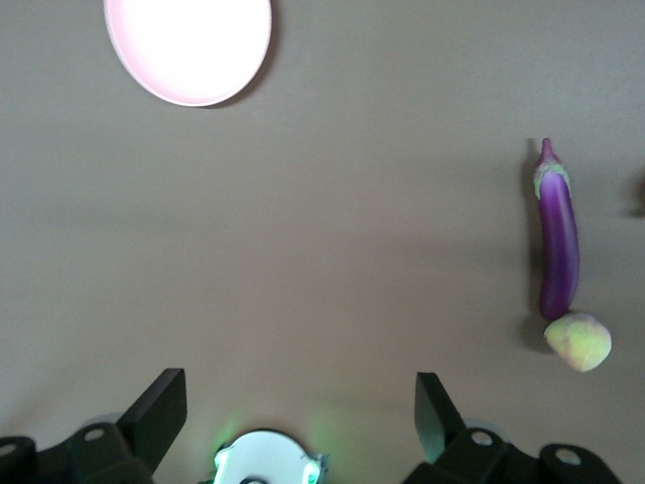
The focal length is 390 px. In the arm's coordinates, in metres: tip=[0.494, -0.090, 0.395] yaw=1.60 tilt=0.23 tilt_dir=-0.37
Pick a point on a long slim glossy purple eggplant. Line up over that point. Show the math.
Long slim glossy purple eggplant: pixel (558, 231)
Going straight down, the gripper lands at: (343, 207)
Gap right in the image ≈ 0.271 m
Gap up in the image ≈ -0.025 m
Image right, in the arm's axes = (cos(yaw), sin(yaw)) = (cos(1.60), sin(1.60)) = (-0.029, 1.000)
Image up, in the arm's axes = (-sin(yaw), cos(yaw)) = (-1.000, -0.029)
Move = gap right × image right + gap up × image up = 0.271 × (-0.029, 1.000) + (-0.025) × (-1.000, -0.029) = (0.017, 0.272) m
Goal = tip + move = (0.494, -0.090) + (0.017, 0.272) = (0.511, 0.182) m
Distance to move = √(0.017² + 0.272²) = 0.273 m
Lined up before the move (within 0.02 m)? 0.273 ≥ 0.02, so no
